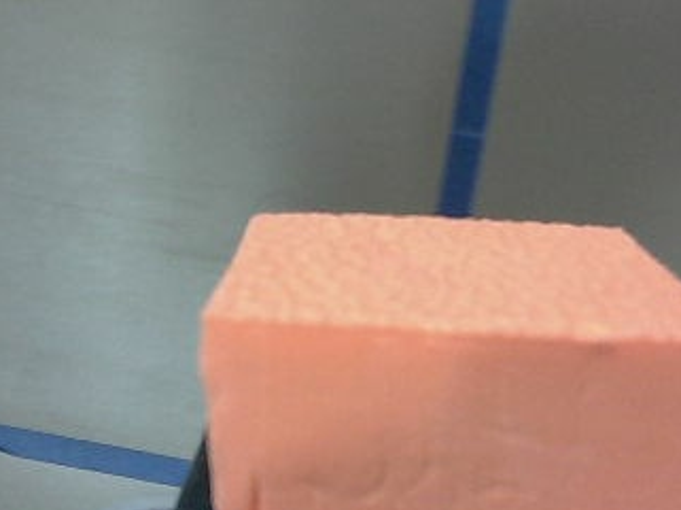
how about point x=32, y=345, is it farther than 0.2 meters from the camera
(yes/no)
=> Yes
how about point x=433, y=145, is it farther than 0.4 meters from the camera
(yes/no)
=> No
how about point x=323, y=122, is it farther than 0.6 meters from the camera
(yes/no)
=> No
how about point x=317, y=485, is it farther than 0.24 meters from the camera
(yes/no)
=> No
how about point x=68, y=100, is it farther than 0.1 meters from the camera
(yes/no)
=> Yes
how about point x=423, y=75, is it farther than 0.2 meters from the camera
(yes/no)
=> Yes
